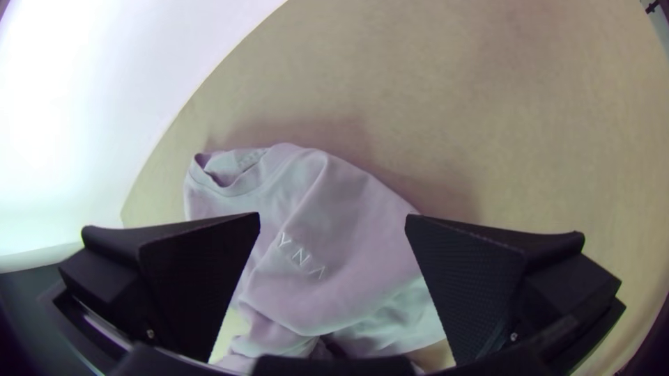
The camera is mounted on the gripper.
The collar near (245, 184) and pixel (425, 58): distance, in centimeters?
Roughly 18.3 cm.
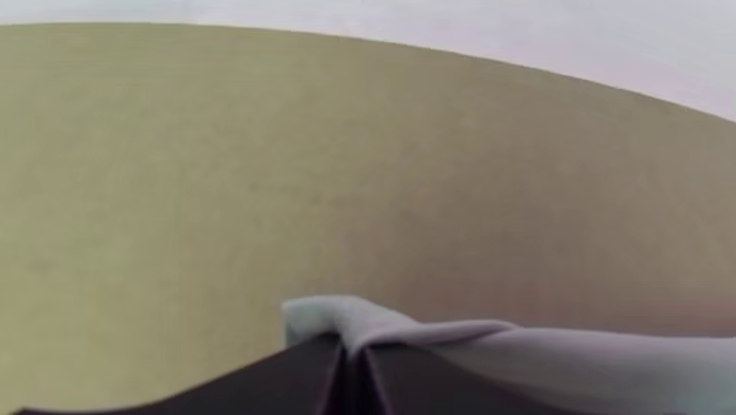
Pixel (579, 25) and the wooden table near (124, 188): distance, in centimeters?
Roughly 34.3 cm.
